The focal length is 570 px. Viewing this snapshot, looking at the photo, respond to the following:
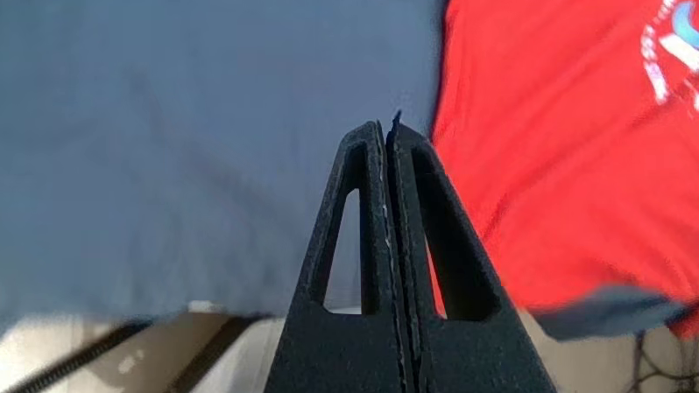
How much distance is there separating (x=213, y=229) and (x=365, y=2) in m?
0.168

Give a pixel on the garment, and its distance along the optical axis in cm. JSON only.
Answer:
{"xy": [613, 127], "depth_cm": 44.0}

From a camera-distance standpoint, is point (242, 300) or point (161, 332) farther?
point (161, 332)

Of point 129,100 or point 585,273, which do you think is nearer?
point 129,100

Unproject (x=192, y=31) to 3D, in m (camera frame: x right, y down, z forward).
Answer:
(-0.085, -0.089, 0.300)

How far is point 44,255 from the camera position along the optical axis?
0.982 ft

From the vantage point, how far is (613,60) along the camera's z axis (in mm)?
444

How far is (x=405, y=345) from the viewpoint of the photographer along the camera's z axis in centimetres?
7.8

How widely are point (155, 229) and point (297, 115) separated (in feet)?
0.336

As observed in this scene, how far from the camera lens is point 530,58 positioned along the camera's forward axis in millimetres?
404

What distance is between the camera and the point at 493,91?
388mm

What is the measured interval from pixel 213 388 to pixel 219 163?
0.409m

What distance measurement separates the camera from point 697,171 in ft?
1.623

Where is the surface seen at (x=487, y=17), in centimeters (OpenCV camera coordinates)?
(9.4, -12.3, 38.7)

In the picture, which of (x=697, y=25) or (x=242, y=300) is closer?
(x=242, y=300)

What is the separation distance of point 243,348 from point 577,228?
1.293 ft

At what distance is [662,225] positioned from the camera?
1.585 feet

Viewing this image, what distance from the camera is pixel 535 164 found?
41.1 centimetres
